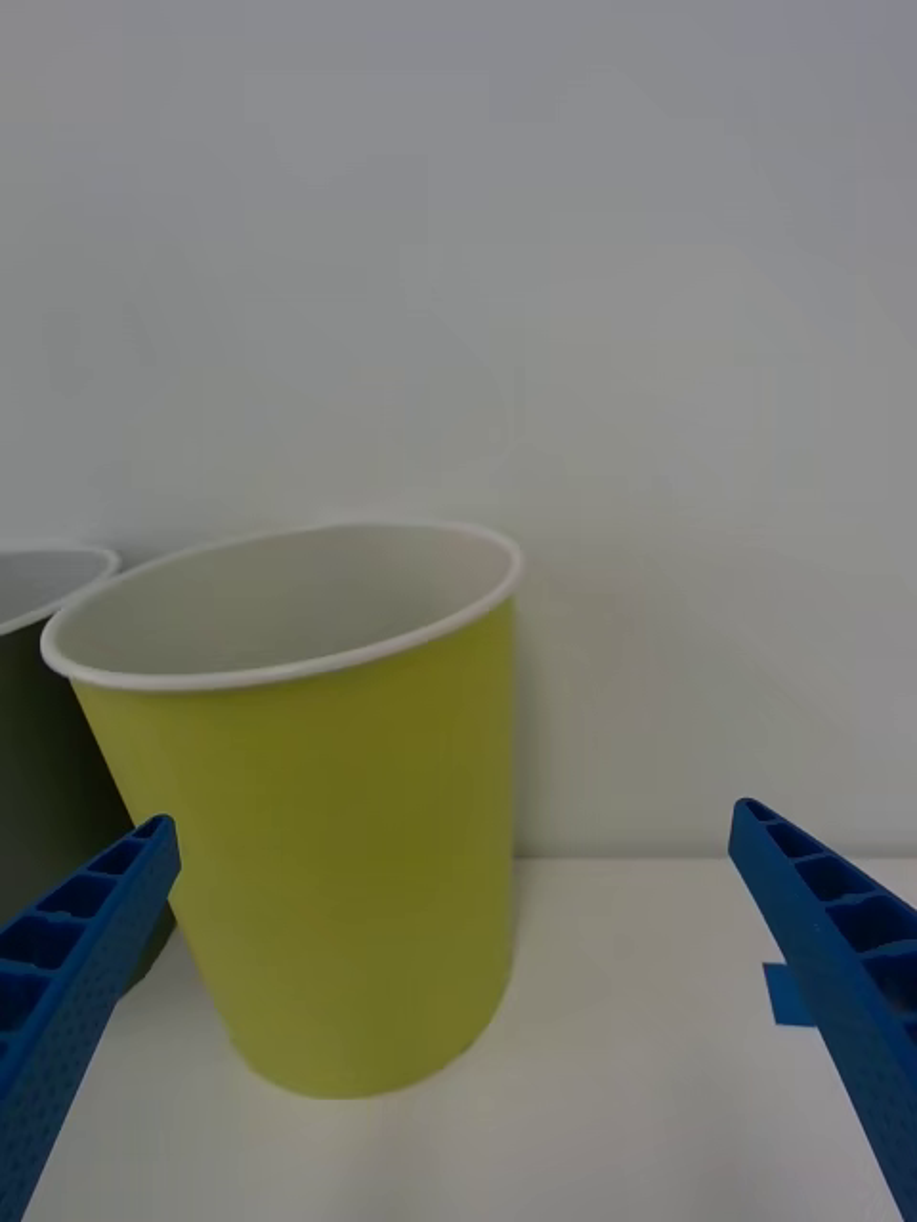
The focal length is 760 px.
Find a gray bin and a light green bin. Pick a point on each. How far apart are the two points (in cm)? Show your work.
Gray bin: at (29, 764), depth ≈ 34.4 cm
Light green bin: at (344, 860), depth ≈ 28.6 cm
Gap across the image ≈ 15.6 cm
Depth gap = 34.4 - 28.6 = 5.8 cm
Straight-line distance = √(gap across the image² + depth gap²) = √(15.6² + 5.8²) = 16.6 cm
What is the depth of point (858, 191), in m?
0.34
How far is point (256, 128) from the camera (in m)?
0.37
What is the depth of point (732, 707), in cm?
43.5
